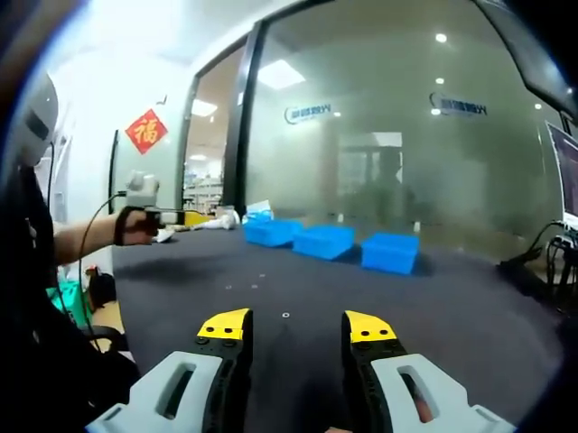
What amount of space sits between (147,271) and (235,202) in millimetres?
778

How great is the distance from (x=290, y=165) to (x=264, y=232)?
1.405 ft

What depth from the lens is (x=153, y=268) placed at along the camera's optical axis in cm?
29.2

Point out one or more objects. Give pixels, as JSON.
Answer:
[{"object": "frosted glass wall", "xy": [388, 135]}]

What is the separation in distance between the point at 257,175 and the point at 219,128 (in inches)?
28.44

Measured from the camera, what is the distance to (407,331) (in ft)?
0.554

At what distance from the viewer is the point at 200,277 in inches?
11.50

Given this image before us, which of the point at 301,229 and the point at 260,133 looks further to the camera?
the point at 260,133

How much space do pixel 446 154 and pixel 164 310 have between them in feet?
2.637

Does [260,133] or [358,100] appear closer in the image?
[358,100]

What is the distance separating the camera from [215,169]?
1378 millimetres

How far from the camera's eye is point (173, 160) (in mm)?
1461

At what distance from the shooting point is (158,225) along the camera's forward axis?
0.309 m

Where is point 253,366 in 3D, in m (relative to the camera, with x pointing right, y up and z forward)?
(-0.039, -0.126, 0.128)

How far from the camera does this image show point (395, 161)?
0.583 metres

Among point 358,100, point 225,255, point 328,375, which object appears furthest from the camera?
point 358,100

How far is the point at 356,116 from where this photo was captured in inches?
25.08

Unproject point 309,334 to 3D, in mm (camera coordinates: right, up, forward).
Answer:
(12, -120, 180)
